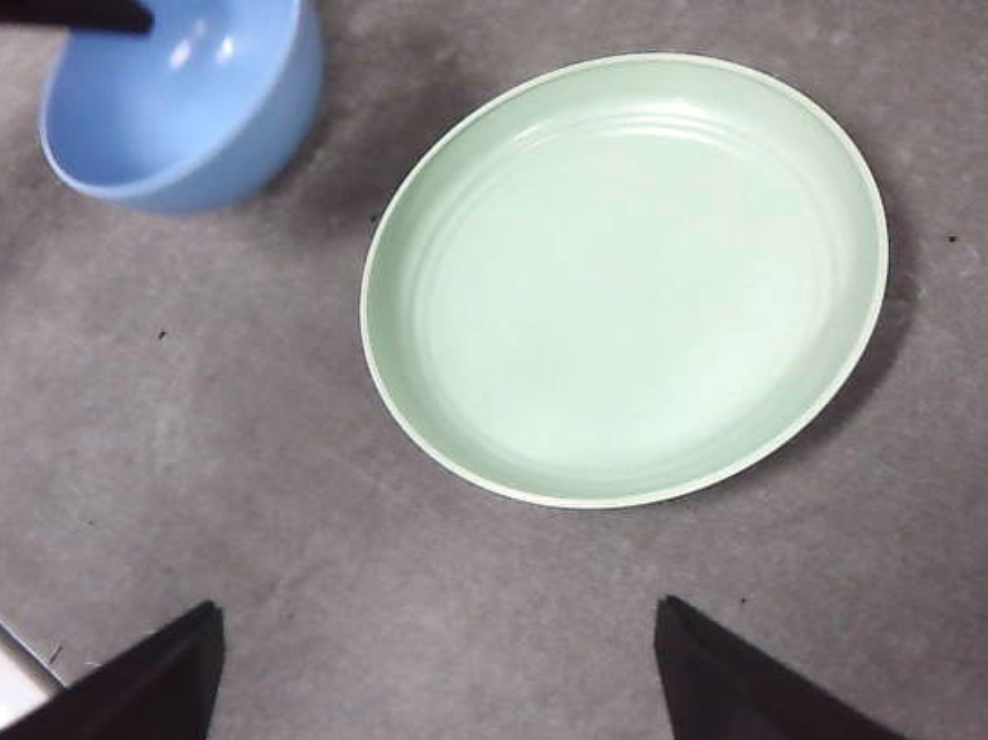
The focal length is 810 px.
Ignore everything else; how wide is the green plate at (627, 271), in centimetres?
Approximately 19.5cm.
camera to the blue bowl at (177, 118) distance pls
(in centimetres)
The camera is 41.1cm from the blue bowl at (177, 118).
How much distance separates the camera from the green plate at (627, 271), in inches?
13.3in.
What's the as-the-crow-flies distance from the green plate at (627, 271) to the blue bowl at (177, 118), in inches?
About 9.4in, straight-line.
